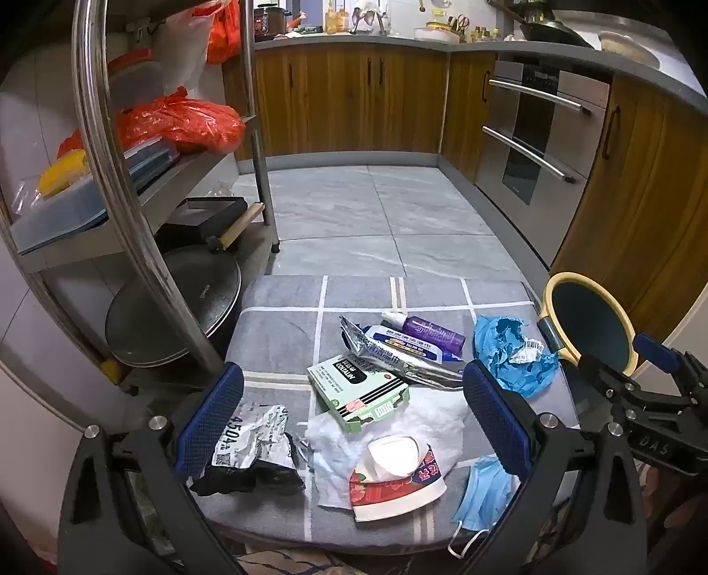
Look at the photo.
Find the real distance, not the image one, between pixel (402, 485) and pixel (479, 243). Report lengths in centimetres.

roughly 95.6 centimeters

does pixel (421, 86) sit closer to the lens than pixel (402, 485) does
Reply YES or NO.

NO

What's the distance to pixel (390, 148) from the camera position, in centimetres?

roughly 142.9 centimeters

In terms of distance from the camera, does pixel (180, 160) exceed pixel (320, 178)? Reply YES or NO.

NO

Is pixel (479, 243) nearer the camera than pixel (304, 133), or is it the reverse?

pixel (479, 243)

